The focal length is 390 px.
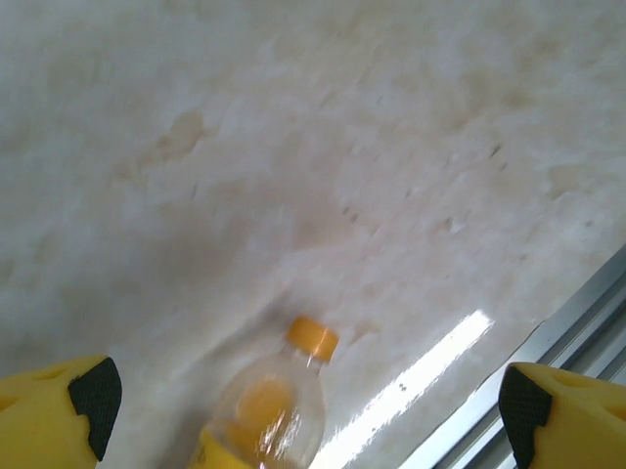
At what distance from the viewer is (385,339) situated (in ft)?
0.895

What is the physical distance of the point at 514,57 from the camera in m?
0.340

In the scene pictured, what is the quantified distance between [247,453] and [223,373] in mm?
67

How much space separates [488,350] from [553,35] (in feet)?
0.966

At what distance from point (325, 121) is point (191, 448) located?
9.74 inches

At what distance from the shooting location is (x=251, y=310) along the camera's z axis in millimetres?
263

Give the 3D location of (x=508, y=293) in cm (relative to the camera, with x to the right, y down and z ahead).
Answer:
(15.5, 4.3, 29.4)

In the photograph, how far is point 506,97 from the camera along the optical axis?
13.00 inches

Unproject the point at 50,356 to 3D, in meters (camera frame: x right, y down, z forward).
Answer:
(-0.161, 0.074, 0.239)

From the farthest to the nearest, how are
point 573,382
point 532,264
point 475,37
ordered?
1. point 475,37
2. point 532,264
3. point 573,382

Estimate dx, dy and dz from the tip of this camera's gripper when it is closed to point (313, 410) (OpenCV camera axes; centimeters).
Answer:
(0.4, 7.4, 14.6)

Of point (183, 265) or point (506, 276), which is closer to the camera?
point (183, 265)

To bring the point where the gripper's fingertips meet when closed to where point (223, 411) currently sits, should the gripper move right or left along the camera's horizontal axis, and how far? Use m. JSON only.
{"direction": "left", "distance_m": 0.051}

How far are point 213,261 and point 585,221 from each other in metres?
0.303

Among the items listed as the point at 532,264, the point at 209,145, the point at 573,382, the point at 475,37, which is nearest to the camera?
the point at 573,382

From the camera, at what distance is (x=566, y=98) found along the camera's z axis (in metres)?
0.340

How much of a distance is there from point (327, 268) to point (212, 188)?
100mm

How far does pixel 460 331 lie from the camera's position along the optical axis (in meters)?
0.282

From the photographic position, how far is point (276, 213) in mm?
279

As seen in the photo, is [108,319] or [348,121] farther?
[348,121]

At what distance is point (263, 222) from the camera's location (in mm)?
277

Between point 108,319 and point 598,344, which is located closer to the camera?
point 108,319

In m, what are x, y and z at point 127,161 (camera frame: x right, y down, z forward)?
(-0.126, -0.054, 0.271)

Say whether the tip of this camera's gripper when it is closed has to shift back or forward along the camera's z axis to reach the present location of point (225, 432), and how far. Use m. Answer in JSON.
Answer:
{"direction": "forward", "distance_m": 0.113}

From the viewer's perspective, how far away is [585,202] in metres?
0.321

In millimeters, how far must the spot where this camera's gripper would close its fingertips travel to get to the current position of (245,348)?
173

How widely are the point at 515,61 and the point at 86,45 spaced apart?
355 millimetres
